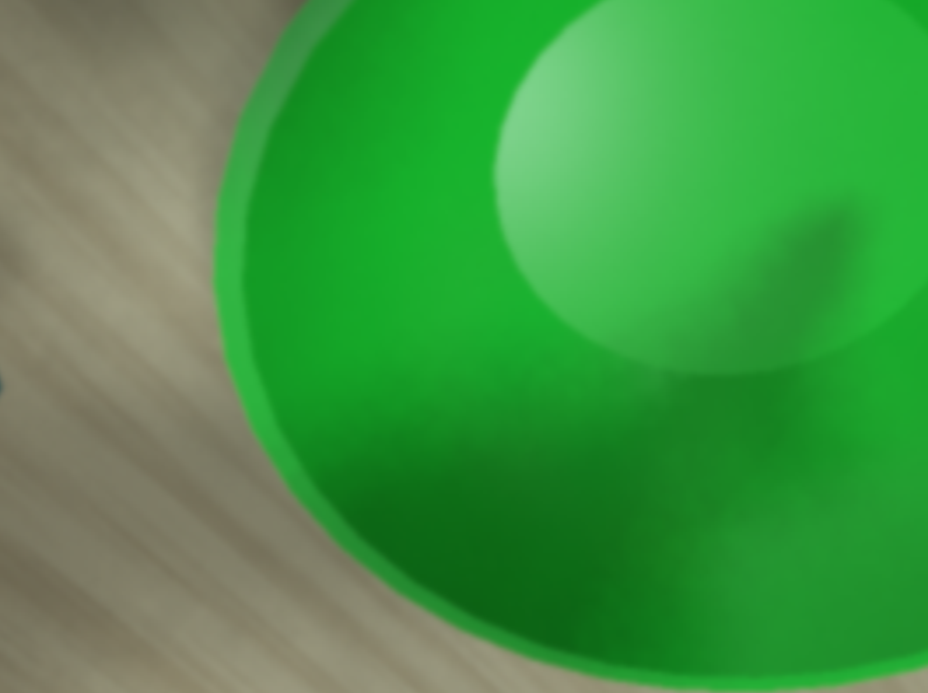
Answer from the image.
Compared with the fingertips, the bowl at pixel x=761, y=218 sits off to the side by 3.0 cm right.
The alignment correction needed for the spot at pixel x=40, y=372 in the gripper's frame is 7.3 cm left and 4.1 cm down.
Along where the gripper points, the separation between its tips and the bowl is 4.1 cm.
